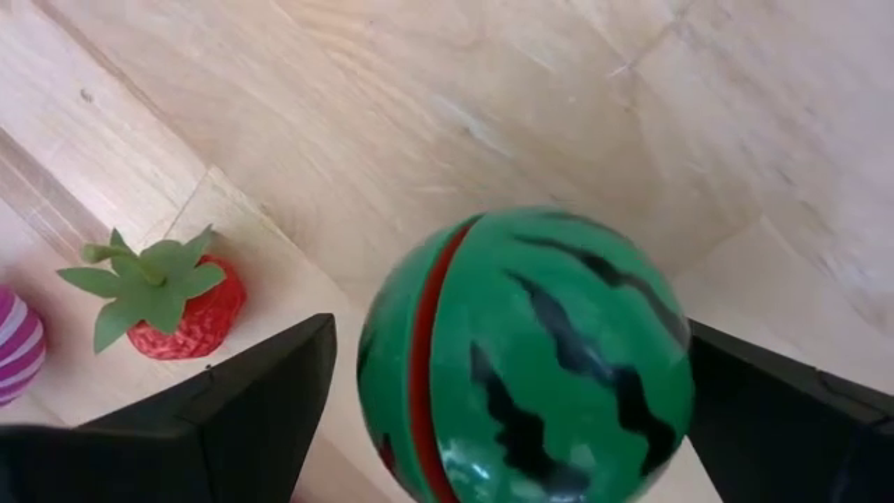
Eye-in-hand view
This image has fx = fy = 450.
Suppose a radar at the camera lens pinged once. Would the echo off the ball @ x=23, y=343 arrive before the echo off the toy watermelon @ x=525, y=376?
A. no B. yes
A.
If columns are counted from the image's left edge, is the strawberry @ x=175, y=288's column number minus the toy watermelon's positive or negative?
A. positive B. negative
B.
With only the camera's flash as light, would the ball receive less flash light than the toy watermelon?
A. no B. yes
B.
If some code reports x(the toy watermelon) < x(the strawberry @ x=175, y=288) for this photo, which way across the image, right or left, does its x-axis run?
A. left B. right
A.
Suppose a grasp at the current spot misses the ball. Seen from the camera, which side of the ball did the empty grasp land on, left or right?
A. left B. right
B.
